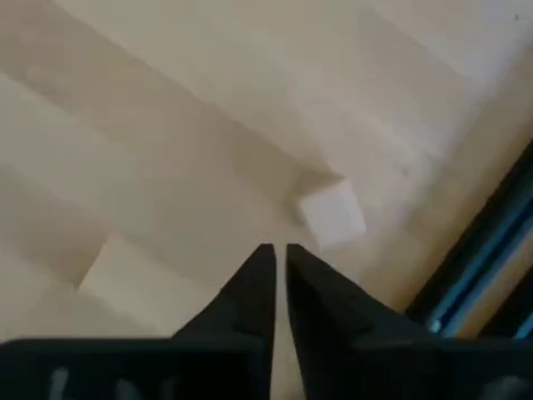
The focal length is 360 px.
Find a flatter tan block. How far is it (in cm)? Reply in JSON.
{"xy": [123, 272], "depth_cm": 21.0}
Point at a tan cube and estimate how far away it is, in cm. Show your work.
Location: (332, 213)
Edges: (321, 188), (342, 244)
Size in the image = √((342 − 321)² + (244 − 188)²) = 60 px
Actual size ≈ 3.5 cm
Distance from the camera = focal length × actual size / size in the image = 360 × 3.5 / 60 = 21.0 cm
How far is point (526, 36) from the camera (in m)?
0.19
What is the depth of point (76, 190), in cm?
20.4
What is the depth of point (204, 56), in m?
0.19
